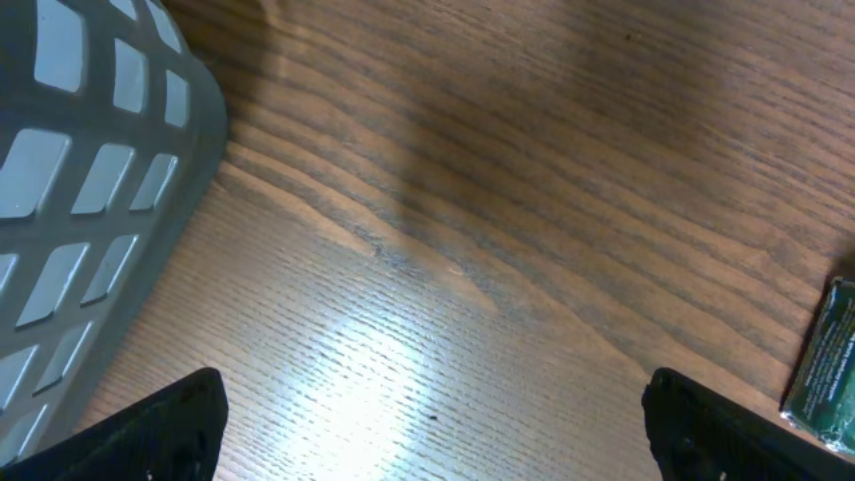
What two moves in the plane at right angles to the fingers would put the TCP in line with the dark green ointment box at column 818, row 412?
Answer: right: 0.155 m, then down: 0.064 m
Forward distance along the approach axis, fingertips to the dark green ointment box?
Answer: 0.053 m
